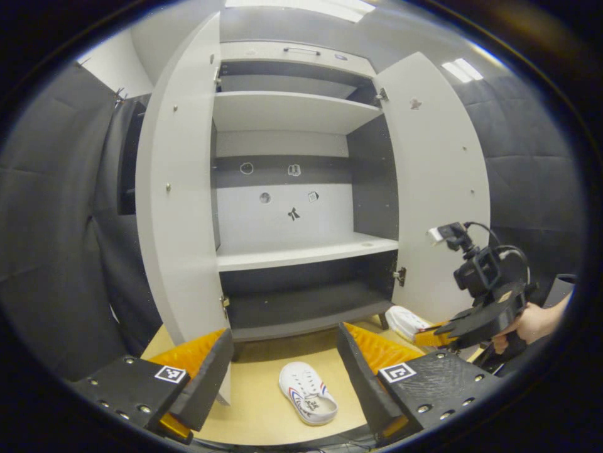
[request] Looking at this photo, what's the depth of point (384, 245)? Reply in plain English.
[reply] The distance between the camera and point (384, 245) comes out to 0.494 metres.
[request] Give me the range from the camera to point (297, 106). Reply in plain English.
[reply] The photo places point (297, 106) at a depth of 0.472 metres.
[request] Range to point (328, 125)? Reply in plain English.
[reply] Looking through the camera, point (328, 125) is about 0.608 metres away.
